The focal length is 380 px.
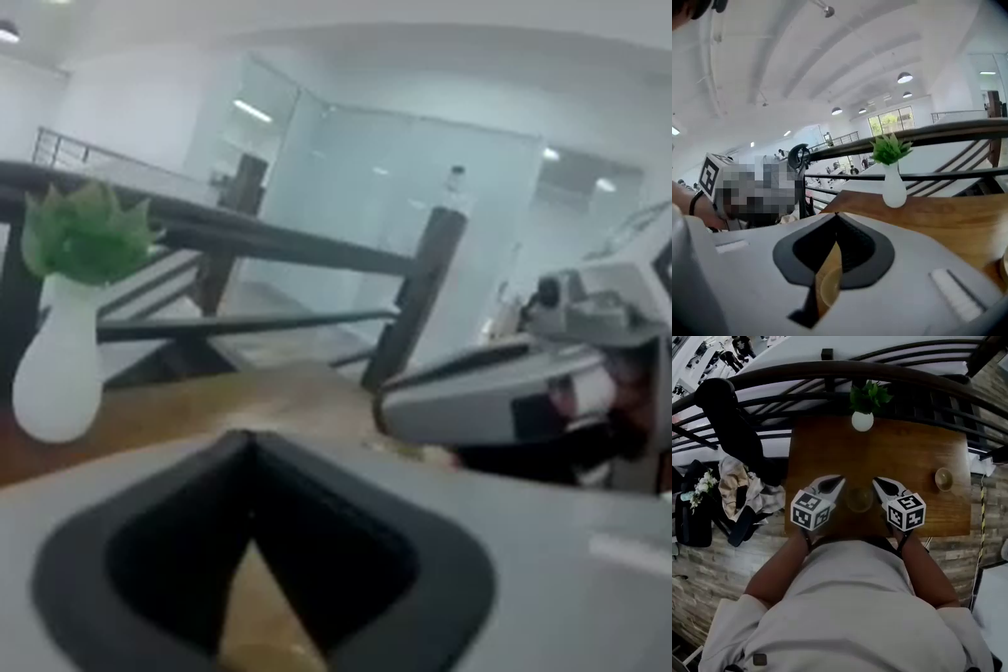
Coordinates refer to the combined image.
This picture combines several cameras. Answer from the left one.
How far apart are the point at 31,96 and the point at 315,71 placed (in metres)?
4.631

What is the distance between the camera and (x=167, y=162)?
3.120m

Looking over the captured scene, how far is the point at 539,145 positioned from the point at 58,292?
154.88 inches

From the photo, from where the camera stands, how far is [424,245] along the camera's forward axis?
180.1 centimetres

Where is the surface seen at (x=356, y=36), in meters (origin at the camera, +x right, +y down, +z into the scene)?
(0.218, -1.811, 1.919)

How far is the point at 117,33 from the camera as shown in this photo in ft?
10.232

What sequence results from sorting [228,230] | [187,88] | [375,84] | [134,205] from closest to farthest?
[134,205], [228,230], [187,88], [375,84]

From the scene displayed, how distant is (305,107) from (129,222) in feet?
14.535

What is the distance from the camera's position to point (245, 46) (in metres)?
2.457

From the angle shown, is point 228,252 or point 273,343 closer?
point 228,252

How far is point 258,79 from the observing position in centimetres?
331.8

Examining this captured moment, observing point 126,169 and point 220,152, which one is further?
point 220,152

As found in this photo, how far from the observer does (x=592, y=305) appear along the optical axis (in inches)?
7.37

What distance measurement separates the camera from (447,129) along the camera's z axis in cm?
351.8

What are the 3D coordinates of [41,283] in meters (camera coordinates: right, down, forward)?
(-0.400, -0.056, 0.419)

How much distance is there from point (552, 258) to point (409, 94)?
7.414 feet

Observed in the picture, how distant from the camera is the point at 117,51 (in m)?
3.119
